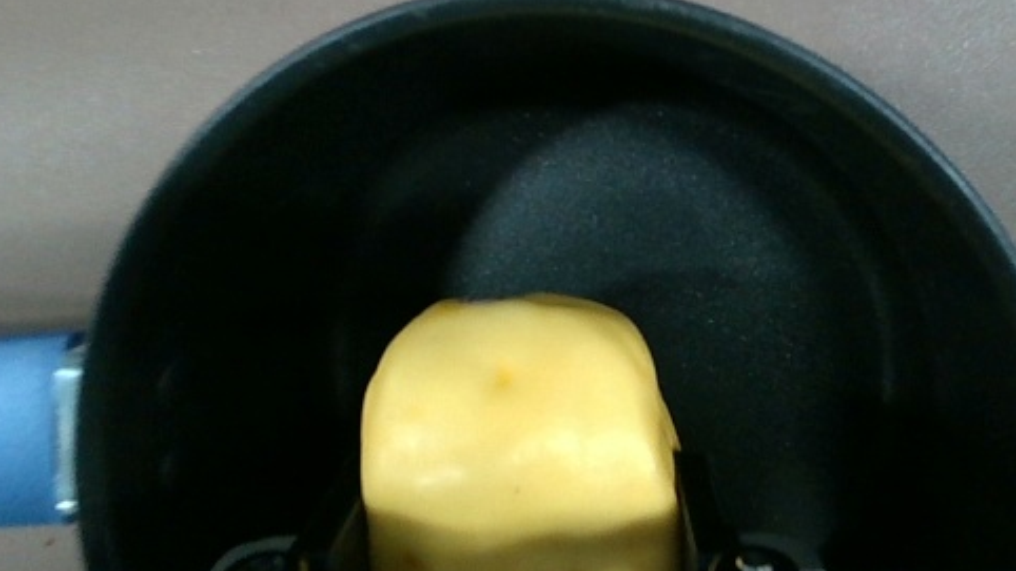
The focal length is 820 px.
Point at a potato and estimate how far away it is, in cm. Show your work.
Position in the image: (517, 498)
Edges: (364, 506), (675, 490)
Size in the image = √((675 - 364)² + (506 - 490)²) = 311 px
True size ≈ 5.0 cm
Distance from the camera = focal length × true size / size in the image = 820 × 5.0 / 311 = 13.2 cm
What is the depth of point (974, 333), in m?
0.141
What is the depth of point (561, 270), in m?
0.206
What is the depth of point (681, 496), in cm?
13.9
